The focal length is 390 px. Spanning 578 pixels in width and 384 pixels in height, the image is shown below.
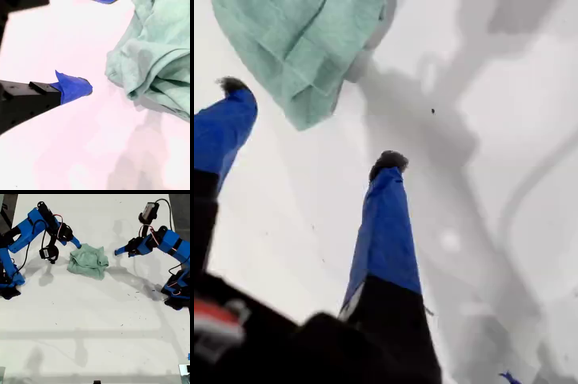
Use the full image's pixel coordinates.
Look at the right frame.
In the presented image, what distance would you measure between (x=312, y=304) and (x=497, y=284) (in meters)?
0.172

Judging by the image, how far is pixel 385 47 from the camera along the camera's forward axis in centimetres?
24.7

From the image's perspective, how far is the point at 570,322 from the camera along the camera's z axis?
24.6cm

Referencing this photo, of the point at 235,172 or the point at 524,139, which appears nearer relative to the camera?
the point at 524,139

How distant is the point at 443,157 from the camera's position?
10.00 inches

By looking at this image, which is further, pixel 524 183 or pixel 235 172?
pixel 235 172

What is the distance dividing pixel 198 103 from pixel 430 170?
0.218 metres

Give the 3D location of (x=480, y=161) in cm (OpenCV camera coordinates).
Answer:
(5.8, -1.9, 24.3)

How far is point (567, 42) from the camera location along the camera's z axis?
0.672ft

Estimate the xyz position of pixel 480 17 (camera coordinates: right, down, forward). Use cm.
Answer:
(5.2, -9.6, 21.8)

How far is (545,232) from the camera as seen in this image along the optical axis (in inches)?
9.36

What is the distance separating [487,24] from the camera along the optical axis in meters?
0.218

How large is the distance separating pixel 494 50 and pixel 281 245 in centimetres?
23.8

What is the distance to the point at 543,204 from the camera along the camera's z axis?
23.4 cm

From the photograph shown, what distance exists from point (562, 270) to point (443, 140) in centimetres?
10.6

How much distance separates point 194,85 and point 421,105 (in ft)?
0.687

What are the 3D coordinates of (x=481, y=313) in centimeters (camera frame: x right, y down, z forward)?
(6.6, 8.4, 27.5)

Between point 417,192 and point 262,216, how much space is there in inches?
6.08

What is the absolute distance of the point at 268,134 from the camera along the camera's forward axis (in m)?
0.318

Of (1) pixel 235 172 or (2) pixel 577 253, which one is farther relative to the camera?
(1) pixel 235 172

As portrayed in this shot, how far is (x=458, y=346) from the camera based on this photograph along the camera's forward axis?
0.956ft
